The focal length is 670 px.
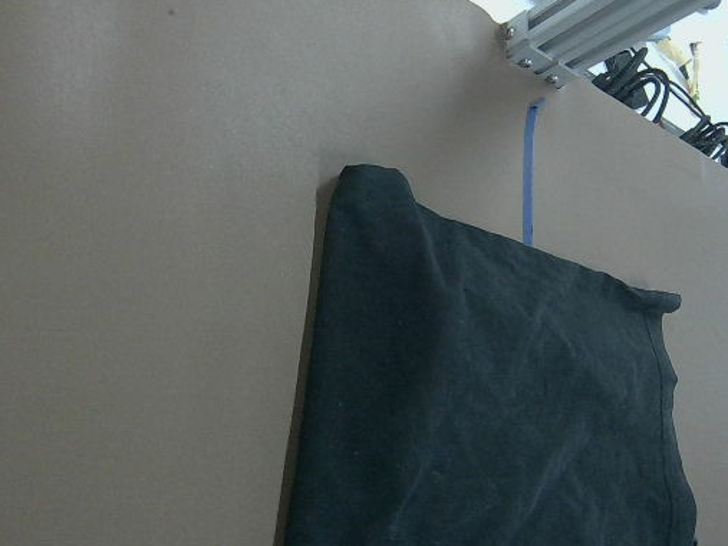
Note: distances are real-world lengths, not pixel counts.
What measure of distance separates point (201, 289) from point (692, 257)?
0.49 m

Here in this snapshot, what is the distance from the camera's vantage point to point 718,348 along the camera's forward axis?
0.63m

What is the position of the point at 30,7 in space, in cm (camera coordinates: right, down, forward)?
(-15.5, -12.3, 32.2)

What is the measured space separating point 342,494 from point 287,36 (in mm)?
266

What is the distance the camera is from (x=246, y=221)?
1.193 ft

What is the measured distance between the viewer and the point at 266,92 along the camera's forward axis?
1.275 ft

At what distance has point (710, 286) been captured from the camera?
2.095 ft

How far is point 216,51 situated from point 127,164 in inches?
3.47

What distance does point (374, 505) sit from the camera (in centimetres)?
35.8

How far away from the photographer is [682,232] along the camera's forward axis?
2.066 ft

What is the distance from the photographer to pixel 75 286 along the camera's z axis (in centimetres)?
30.6

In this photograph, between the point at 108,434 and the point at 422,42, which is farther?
the point at 422,42

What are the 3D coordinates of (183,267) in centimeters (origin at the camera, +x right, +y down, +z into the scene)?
(-9.0, -0.2, 33.7)

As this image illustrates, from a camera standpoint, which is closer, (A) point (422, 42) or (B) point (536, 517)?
(B) point (536, 517)

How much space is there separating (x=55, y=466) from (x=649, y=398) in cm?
43.2

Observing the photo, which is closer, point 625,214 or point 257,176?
point 257,176

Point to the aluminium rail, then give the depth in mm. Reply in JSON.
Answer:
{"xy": [628, 0], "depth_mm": 448}

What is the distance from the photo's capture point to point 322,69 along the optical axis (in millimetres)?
416
